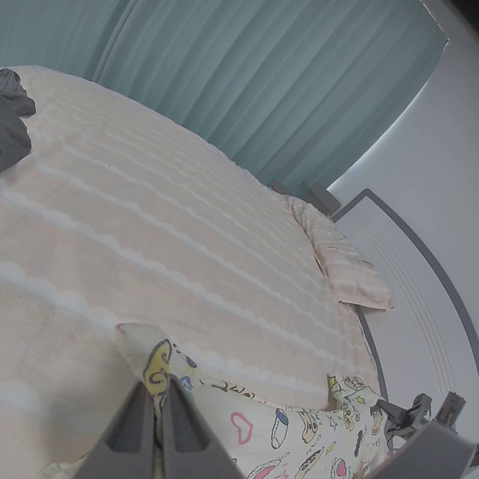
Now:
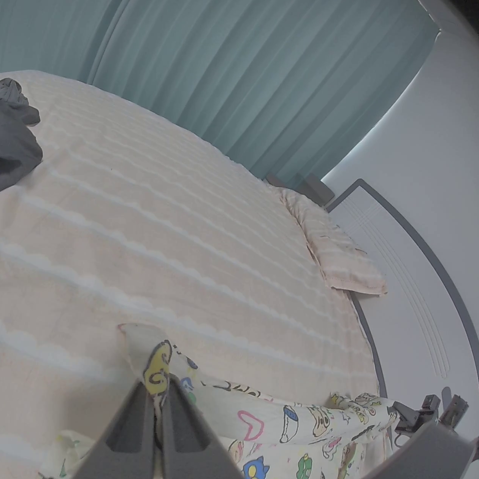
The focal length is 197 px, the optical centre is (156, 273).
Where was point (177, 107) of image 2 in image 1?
[183, 109]
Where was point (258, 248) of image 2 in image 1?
[268, 259]
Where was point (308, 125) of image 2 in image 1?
[316, 133]
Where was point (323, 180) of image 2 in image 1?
[329, 189]
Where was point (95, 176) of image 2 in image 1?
[90, 171]
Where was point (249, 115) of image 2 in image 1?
[256, 120]
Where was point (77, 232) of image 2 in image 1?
[61, 235]
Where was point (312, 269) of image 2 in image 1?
[320, 282]
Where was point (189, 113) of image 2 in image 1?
[195, 116]
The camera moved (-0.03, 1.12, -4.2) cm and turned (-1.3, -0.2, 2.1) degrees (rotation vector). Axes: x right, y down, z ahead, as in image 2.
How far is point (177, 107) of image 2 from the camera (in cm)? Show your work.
Same point in image 1: (183, 109)
Lens distortion: too large to triangulate
Depth ≈ 98.6 cm
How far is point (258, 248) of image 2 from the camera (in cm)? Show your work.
Same point in image 1: (268, 259)
Lens distortion: too large to triangulate
Depth ≈ 41.8 cm
